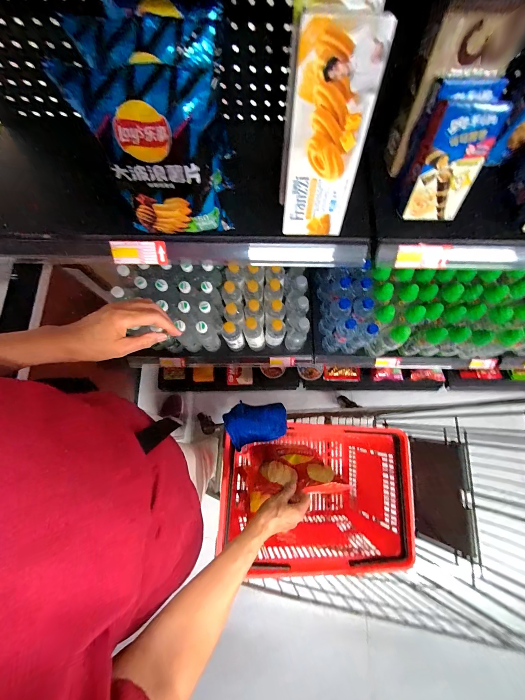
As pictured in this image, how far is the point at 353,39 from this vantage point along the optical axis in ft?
0.904

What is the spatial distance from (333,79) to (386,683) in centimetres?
208.6

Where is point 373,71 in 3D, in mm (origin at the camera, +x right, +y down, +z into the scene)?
(120, -301, 295)

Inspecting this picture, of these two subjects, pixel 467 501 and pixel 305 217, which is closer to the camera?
pixel 305 217

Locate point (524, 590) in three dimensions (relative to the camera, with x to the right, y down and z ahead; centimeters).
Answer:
(52.7, 48.4, 54.9)

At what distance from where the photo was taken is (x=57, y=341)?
34.3 cm

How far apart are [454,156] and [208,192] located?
0.361 metres

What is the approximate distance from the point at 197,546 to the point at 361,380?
3.586ft

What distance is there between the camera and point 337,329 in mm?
850

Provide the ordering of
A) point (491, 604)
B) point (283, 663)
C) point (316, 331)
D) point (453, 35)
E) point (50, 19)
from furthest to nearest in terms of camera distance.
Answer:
point (283, 663)
point (316, 331)
point (491, 604)
point (50, 19)
point (453, 35)

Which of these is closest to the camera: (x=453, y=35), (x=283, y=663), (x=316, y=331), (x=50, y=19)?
(x=453, y=35)

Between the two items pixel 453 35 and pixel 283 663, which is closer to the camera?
pixel 453 35

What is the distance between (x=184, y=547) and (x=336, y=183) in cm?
58.4

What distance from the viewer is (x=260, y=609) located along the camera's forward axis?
4.593ft

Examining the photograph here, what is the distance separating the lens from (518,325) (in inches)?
32.30

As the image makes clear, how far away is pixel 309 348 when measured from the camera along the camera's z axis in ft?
3.325

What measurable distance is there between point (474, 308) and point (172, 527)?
0.961 metres

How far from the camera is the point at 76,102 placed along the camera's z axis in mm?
296

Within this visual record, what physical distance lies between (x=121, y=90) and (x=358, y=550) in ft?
3.170

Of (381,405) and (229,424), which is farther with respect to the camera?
(381,405)

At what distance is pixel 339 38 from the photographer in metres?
0.275

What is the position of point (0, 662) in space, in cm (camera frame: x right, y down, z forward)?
(-14.6, 17.5, 15.2)

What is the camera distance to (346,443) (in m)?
0.923
